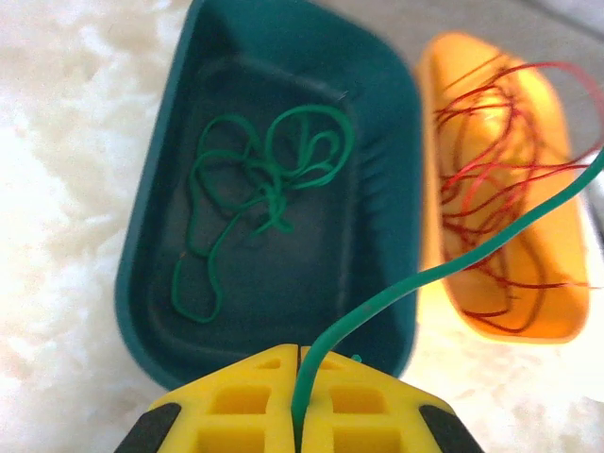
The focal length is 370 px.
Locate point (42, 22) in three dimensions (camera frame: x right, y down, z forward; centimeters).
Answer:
(-16.0, -13.1, 23.3)

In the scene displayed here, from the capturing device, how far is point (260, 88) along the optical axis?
28.4 centimetres

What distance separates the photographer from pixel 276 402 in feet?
0.214

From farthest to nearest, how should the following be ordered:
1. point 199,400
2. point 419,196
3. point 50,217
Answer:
point 419,196
point 50,217
point 199,400

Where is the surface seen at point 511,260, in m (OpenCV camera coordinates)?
(0.203, 0.029, 0.347)

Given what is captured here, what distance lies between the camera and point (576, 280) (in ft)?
0.985

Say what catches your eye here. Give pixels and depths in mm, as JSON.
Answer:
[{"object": "orange tray", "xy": [428, 169], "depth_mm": 252}, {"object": "green coil", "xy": [272, 189], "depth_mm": 260}]

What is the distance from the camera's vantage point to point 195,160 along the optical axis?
9.78 inches

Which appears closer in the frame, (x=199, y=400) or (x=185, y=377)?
(x=199, y=400)

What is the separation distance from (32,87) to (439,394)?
13.99 inches

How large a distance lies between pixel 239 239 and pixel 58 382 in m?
0.128

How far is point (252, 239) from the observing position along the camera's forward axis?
0.838 feet

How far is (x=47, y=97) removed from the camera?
224 mm

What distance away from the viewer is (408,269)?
22.7 cm

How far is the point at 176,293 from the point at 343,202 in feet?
0.467

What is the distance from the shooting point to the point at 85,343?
8.02 inches

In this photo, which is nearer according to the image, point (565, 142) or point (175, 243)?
point (175, 243)

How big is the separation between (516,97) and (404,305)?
0.258 meters
